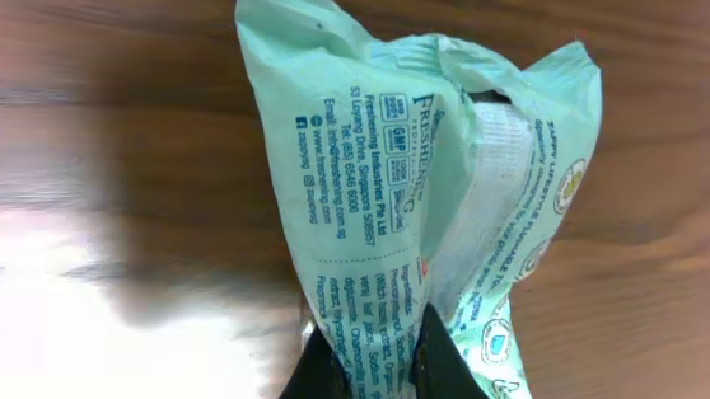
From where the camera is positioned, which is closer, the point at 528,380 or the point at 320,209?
the point at 320,209

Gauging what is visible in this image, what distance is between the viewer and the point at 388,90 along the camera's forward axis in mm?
67

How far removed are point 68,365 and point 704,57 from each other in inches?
8.70

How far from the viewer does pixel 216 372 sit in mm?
103

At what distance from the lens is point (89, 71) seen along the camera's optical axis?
0.256 ft

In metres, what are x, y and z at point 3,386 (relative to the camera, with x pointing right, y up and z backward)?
(-0.071, -0.038, -0.086)

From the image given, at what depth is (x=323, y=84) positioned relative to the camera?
6.5 centimetres

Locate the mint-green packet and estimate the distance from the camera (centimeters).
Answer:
(397, 184), 6.8 centimeters

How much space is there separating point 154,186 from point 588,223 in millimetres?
139

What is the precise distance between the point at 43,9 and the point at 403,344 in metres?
0.086

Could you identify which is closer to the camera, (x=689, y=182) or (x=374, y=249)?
(x=374, y=249)

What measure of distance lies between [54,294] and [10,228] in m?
0.015

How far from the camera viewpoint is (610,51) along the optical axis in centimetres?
13.0

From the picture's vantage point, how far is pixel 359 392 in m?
0.064

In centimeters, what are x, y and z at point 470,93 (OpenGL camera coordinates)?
(2.3, 2.1, -8.1)

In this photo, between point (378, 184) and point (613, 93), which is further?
point (613, 93)

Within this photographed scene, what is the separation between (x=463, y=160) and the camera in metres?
0.077

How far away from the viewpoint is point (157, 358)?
0.317 feet
